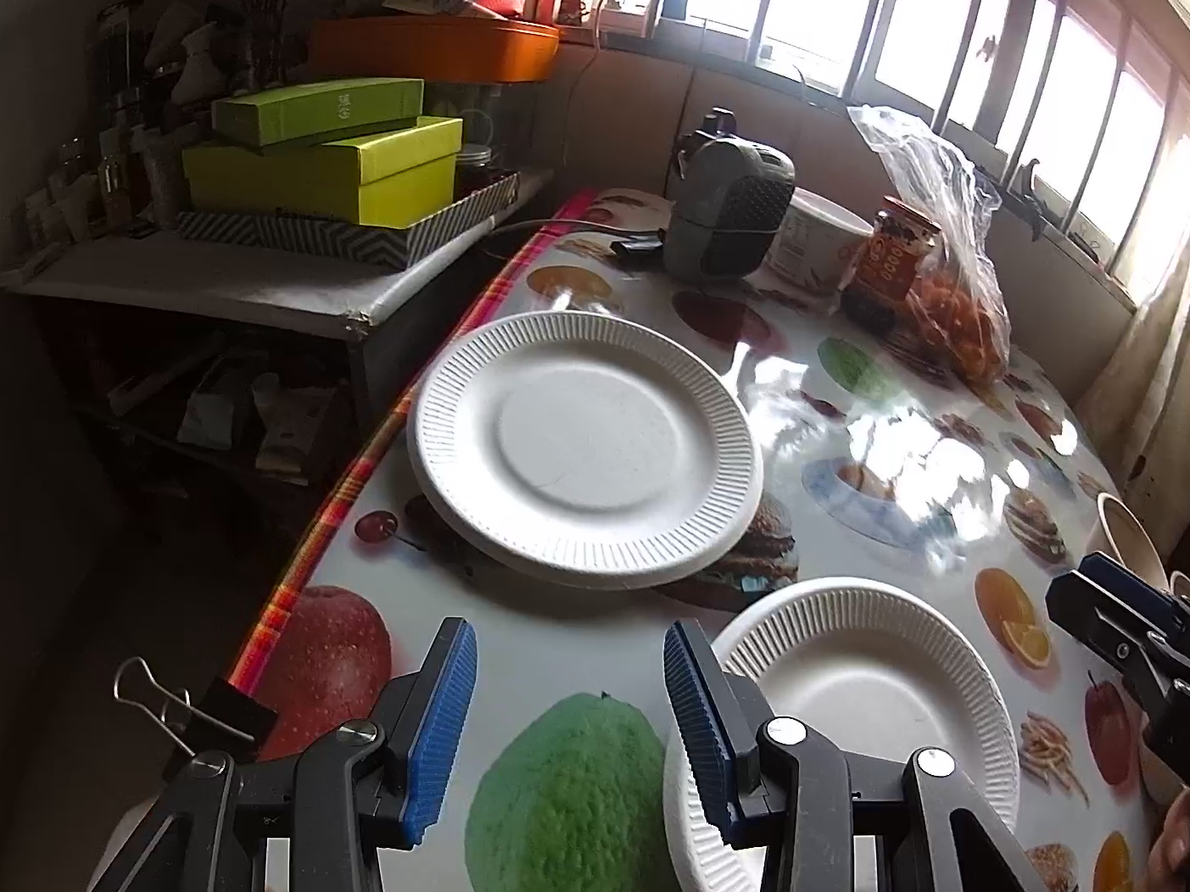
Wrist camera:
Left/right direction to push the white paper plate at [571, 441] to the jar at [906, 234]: right.
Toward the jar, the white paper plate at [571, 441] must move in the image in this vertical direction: up.
